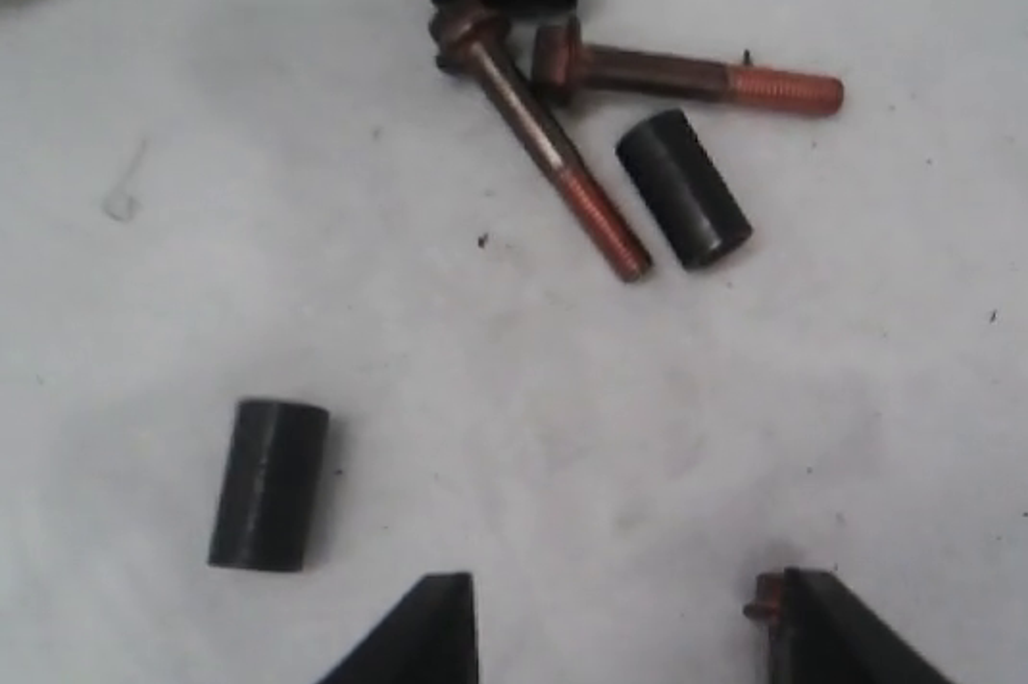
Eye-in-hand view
If you measured the loose sleeve with a tape, what would you get along its longest side? (Unit: cm) Leave out the unit.
Answer: 3.3
Is the breadth of the loose sleeve smaller than 3 cm? Return a boolean.
Answer: true
From where this photo was taken, how far away is the loose sleeve? (Unit: cm) Leave out the unit.
Answer: 18.8
